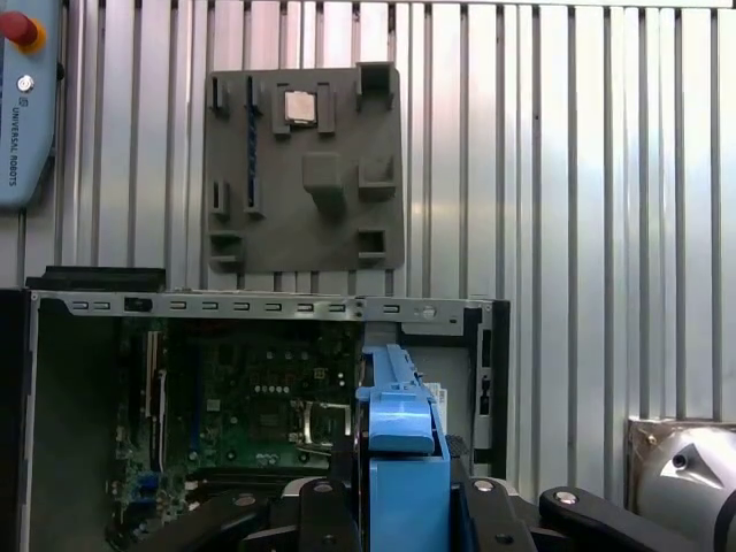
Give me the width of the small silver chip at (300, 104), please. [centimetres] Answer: 3.1 cm
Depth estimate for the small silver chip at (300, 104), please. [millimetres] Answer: 479 mm
